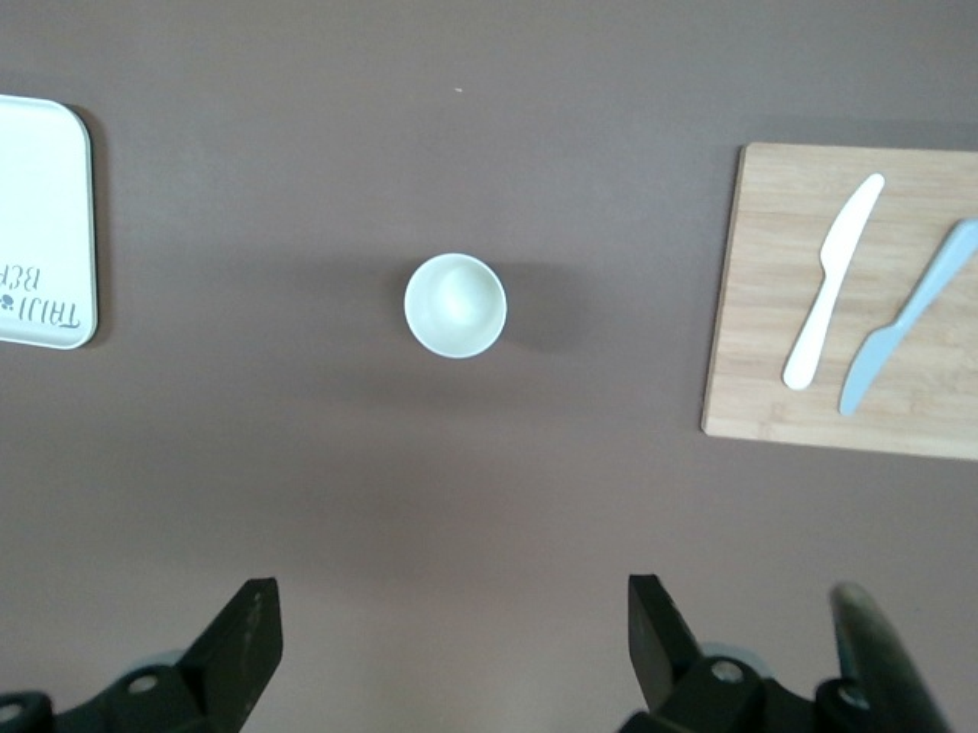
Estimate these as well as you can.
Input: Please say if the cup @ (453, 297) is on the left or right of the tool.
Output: left
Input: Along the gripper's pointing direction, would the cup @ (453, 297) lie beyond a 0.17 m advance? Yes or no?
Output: yes
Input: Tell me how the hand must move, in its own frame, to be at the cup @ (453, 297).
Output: left 0.019 m, up 0.081 m, forward 0.334 m
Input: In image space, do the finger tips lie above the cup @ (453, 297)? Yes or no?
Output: no
